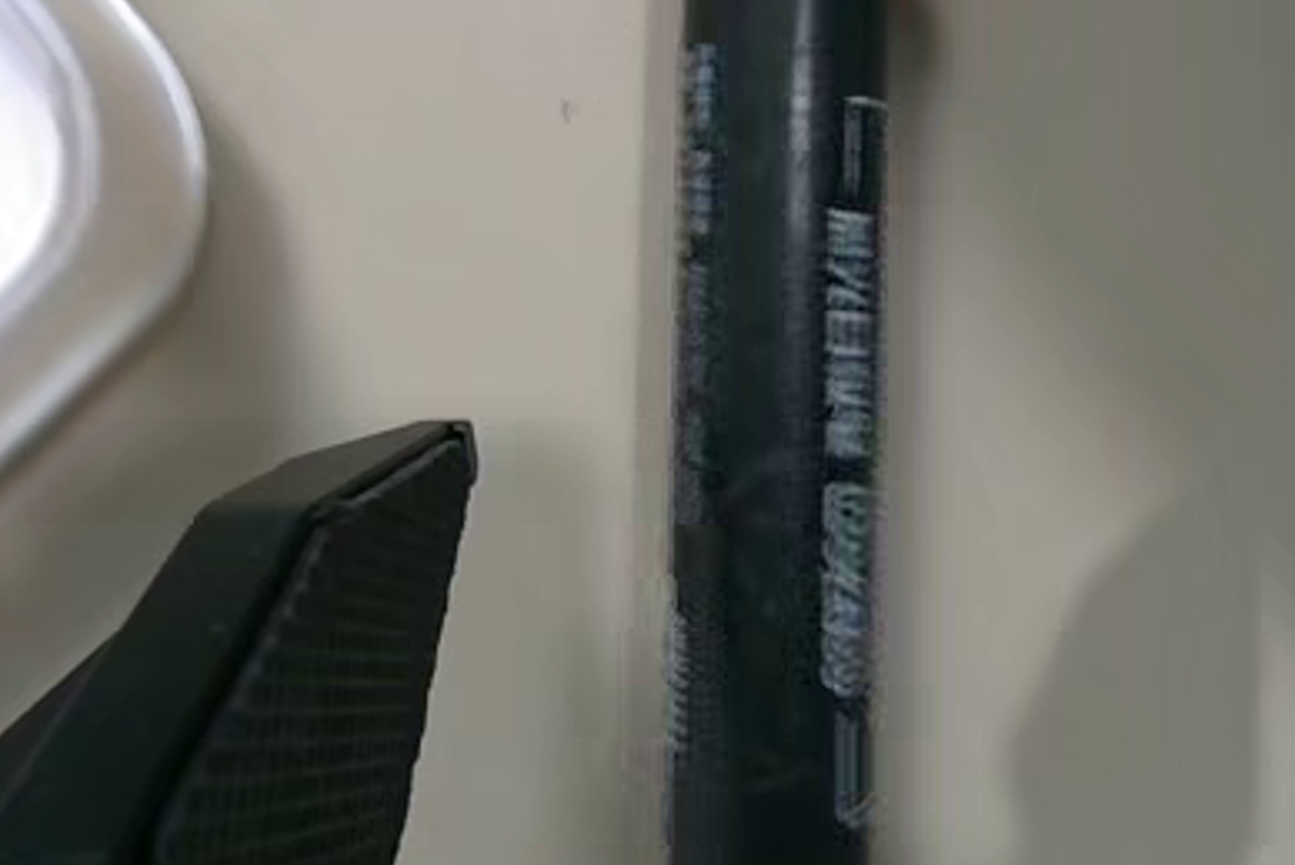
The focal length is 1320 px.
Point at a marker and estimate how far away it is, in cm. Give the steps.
Position in the image: (775, 332)
Opposite edges: (674, 297), (881, 305)
Apparent span = sqrt((881 - 674)^2 + (305 - 297)^2) = 207 px
Actual span ≈ 1.7 cm
Depth = focal length * actual span / apparent span = 1320 * 1.7 / 207 = 10.8 cm
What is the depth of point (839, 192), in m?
0.108
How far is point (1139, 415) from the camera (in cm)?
11.8
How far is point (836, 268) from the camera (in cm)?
10.7
